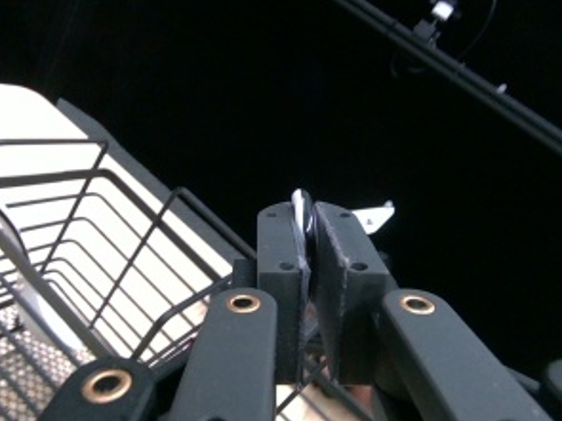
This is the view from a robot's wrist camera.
> How much distance separates the camera from the spot at pixel (240, 63)? Use centimeters. Use a full sentence.
The distance between the lens and the spot at pixel (240, 63) is 126 centimeters.
> Work out how far the spot at pixel (260, 340) is from the camera's viewpoint. Use centimeters. Use a full sentence.
In this image, the depth of the spot at pixel (260, 340) is roughly 6 centimeters.
> Give me the difference in range between the spot at pixel (119, 39) and the spot at pixel (456, 141), the first being farther. Use centimeters. Use a full sentence.
Compared with the spot at pixel (456, 141), the spot at pixel (119, 39) is farther from the lens by 36 centimeters.
> At what distance from the camera does the spot at pixel (252, 31) appear? Use centimeters. Use a full sentence.
From the viewpoint of this photo, the spot at pixel (252, 31) is 123 centimeters away.
> distance from camera to the spot at pixel (164, 23)? Use centimeters. Use a full sentence.
The range from the camera to the spot at pixel (164, 23) is 135 centimeters.
> Depth reading at the spot at pixel (376, 343)? Use centimeters. Use a full sentence.
From the viewpoint of this photo, the spot at pixel (376, 343) is 8 centimeters away.
> Could you tell me how far apart the spot at pixel (164, 23) and the spot at pixel (240, 63) really are? Use centimeters. Use a full sentence.
The spot at pixel (240, 63) lies at a distance from the spot at pixel (164, 23) of about 32 centimeters.
